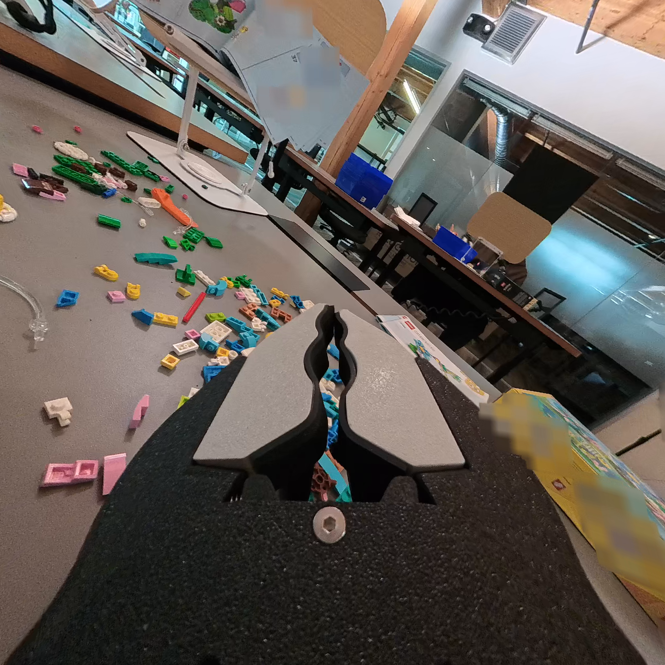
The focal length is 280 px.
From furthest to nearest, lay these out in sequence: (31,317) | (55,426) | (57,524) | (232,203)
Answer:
(232,203) → (31,317) → (55,426) → (57,524)

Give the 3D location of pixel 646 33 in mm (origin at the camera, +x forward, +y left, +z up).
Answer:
(2438, -2740, 2616)

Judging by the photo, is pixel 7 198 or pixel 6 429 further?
pixel 7 198

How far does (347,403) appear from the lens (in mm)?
78

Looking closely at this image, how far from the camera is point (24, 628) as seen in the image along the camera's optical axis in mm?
87

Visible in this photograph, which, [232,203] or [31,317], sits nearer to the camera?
[31,317]

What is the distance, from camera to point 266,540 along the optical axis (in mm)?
47

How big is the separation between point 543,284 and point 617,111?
1.669m

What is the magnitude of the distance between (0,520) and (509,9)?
15.722 feet

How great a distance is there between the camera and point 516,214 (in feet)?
4.508

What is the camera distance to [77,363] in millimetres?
155

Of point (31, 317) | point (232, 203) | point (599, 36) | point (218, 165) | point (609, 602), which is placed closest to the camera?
point (31, 317)

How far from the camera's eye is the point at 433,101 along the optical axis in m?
3.384

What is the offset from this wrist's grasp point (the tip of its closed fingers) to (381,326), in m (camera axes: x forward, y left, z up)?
(0.316, -0.081, -0.001)

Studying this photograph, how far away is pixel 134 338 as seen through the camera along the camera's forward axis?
186 mm

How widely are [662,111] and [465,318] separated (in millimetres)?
3045

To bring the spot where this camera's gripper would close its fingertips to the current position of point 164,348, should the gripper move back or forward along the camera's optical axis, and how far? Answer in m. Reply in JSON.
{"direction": "forward", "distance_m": 0.051}

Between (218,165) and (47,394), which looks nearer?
(47,394)

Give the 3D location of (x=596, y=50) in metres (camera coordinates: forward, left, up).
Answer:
(2.638, -2.497, 2.671)

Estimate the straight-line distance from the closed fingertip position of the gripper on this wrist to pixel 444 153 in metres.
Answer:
4.259

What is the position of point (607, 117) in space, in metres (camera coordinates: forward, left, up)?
(2.684, -2.644, 2.071)

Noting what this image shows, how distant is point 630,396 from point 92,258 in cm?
444.3

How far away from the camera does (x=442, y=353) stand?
0.522 metres

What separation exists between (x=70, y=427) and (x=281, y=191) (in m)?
2.609

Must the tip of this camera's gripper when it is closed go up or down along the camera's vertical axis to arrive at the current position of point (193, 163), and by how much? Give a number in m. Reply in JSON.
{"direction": "up", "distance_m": 0.309}

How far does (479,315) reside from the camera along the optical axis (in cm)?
153.1

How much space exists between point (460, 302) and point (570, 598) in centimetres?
171.3
